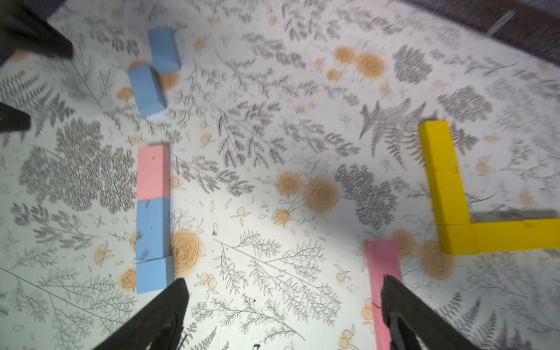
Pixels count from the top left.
Query: In image terms, is the short blue block @ 150,101 left of the end effector?
(A) Yes
(B) No
Result: (A)
Query: Looking at the image, how far left or right of the fingertips is the light blue brick @ 152,209?
(A) right 0.15 metres
(B) left 0.15 metres
Result: (B)
Query: Is the pink brick @ 154,155 positioned less than 0.1 metres from the arm's fingertips?
(A) No
(B) Yes
Result: (A)
Query: wrist view, fingers at the short blue block @ 150,101, up or down?
(A) up
(B) down
Result: (A)
Query: Along the gripper's pointing direction, how far is the fingertip plane from the light blue brick @ 152,209?
(A) 0.12 metres
(B) 0.07 metres
Result: (A)
